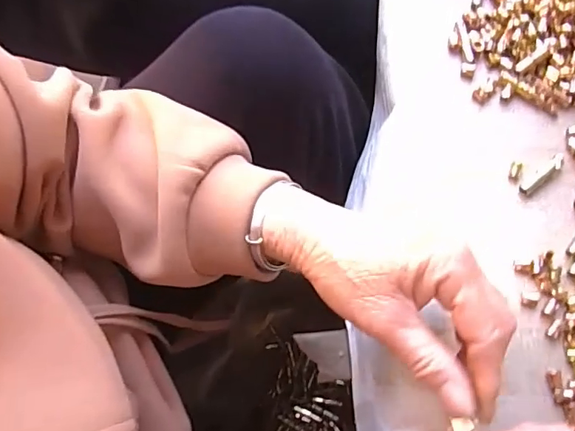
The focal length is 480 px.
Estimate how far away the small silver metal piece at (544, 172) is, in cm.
35.3
